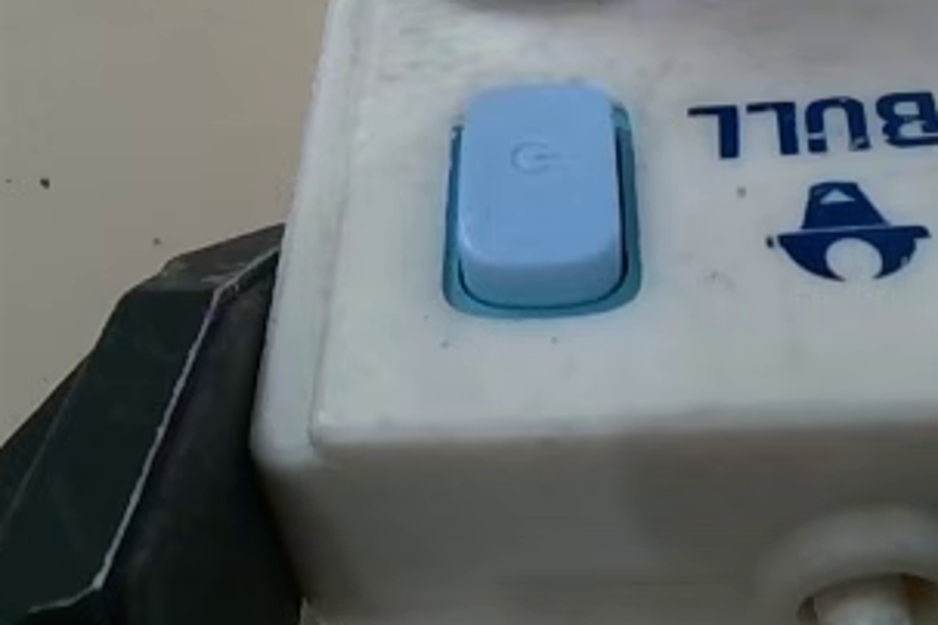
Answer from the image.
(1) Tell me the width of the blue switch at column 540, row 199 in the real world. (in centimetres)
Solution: ~1.0 centimetres
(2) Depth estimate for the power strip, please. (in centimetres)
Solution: ~7.5 centimetres
